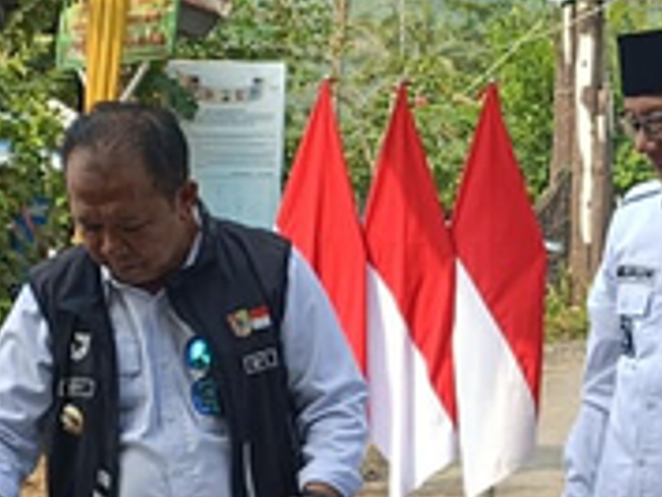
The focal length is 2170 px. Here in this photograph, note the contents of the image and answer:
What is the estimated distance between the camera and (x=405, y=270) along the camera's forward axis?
30.9 ft

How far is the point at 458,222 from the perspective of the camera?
947cm

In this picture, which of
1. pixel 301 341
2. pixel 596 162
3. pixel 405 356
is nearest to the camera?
pixel 301 341

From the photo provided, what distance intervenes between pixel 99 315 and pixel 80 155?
0.31 metres

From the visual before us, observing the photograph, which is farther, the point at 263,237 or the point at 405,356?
the point at 405,356

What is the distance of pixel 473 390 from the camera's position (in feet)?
30.7

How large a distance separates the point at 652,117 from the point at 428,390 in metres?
5.54

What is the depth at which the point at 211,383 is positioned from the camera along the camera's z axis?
3669 mm

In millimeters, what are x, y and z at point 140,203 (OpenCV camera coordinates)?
(-303, -71, 3527)

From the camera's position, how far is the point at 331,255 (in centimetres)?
948

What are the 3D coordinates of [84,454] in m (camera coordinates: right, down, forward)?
(-0.41, 0.35, 3.69)

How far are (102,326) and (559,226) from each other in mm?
21491

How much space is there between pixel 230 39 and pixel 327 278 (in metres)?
7.55

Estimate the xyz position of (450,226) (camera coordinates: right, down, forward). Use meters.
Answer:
(0.53, -0.10, 9.59)

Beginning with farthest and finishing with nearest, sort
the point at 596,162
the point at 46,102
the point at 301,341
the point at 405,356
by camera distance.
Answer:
the point at 596,162, the point at 46,102, the point at 405,356, the point at 301,341

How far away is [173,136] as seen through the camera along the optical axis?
360 centimetres

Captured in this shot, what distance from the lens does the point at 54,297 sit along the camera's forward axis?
3.74 metres

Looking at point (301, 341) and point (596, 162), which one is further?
point (596, 162)

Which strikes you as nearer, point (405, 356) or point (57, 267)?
point (57, 267)

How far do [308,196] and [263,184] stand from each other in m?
1.31

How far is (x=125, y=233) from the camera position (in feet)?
11.7

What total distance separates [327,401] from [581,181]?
17.5m

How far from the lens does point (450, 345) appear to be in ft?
30.9
